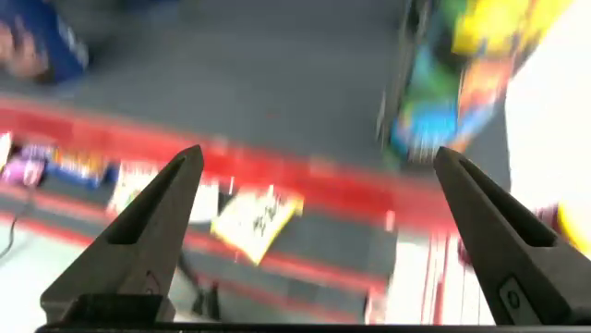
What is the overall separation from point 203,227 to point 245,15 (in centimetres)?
46.0

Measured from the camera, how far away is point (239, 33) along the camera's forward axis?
0.275 m

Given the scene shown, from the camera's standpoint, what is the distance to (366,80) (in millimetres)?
240

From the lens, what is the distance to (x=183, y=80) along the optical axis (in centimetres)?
25.3

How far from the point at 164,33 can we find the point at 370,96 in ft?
0.655

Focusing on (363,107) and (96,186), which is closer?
(363,107)

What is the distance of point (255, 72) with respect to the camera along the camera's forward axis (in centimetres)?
25.1

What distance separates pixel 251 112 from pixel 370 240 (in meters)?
0.439

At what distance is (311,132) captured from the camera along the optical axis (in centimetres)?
22.5

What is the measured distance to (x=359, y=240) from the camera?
0.591 metres

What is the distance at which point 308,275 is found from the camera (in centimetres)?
58.5

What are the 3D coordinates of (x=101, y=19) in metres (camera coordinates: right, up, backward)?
(-0.199, 0.153, -0.312)

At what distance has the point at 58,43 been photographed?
264 millimetres

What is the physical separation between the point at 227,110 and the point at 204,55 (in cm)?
6.4

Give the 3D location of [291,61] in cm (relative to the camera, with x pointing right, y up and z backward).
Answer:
(-0.1, 8.9, -25.4)

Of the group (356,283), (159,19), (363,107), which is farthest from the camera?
(356,283)

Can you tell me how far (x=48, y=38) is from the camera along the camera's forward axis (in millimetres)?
256

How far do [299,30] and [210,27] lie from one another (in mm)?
85

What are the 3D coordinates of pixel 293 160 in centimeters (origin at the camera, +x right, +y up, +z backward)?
(0.0, 0.5, -22.6)

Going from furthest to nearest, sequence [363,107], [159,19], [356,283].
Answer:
1. [356,283]
2. [159,19]
3. [363,107]

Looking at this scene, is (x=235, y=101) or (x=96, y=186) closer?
(x=235, y=101)

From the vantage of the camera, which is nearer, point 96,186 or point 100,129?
point 100,129

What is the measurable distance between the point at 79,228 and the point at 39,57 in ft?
1.781
